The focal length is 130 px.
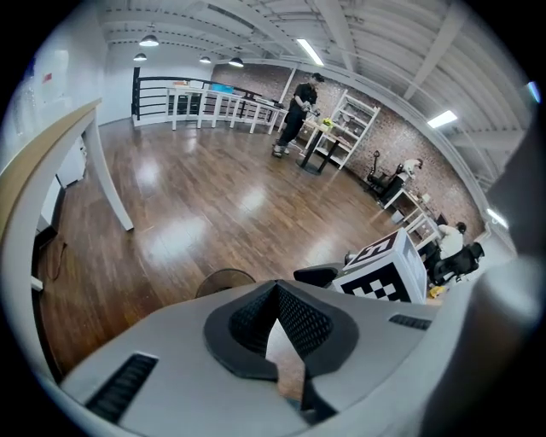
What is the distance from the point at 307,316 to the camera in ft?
0.206

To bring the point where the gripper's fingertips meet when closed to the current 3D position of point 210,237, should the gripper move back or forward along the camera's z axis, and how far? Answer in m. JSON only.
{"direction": "forward", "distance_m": 0.676}

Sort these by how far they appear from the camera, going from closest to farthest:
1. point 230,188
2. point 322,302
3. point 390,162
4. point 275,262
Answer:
1. point 322,302
2. point 275,262
3. point 230,188
4. point 390,162

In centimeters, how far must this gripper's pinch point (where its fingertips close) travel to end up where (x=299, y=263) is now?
87.0

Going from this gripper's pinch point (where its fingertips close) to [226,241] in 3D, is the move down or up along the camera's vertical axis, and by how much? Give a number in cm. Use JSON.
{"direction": "down", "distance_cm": 12.1}

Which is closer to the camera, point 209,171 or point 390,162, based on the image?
point 209,171

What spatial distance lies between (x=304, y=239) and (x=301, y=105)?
2087 millimetres

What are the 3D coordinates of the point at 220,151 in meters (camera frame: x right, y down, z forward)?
(-0.750, -0.893, 1.610)

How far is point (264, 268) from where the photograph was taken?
790mm

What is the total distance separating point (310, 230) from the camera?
119.2 cm

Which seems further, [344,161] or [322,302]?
[344,161]

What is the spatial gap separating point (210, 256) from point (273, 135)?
3.565 meters

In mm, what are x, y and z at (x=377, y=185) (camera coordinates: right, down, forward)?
(2879, -839, 2997)

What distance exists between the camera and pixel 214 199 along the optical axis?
3.329 feet

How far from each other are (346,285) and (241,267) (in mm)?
737

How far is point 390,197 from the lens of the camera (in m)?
2.742

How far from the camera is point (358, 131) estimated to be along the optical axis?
286.0cm

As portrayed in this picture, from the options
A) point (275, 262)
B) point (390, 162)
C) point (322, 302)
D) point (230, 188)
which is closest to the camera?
point (322, 302)

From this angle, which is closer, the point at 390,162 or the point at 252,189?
the point at 252,189

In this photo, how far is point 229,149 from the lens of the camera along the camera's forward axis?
1.736 m

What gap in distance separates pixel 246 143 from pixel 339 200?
1.857m

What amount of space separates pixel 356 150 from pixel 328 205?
9.876ft

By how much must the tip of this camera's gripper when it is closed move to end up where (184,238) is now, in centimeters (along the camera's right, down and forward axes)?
(-57.4, 9.2, 60.1)

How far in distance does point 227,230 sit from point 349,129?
414.1 cm

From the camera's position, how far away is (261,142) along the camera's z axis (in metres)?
2.458

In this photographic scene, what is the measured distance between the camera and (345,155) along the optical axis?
3323mm

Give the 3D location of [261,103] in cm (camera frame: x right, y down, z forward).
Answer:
(-28.4, -244.3, 228.1)
